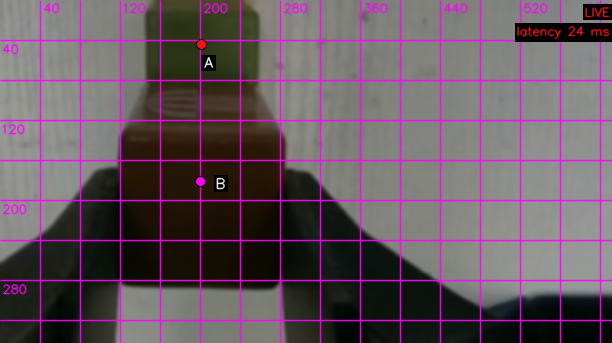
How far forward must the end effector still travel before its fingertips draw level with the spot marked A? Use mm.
Close to 46 millimeters.
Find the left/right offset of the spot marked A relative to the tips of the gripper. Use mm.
Just about 2 millimeters to the left.
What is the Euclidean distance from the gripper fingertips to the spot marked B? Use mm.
18 millimeters.
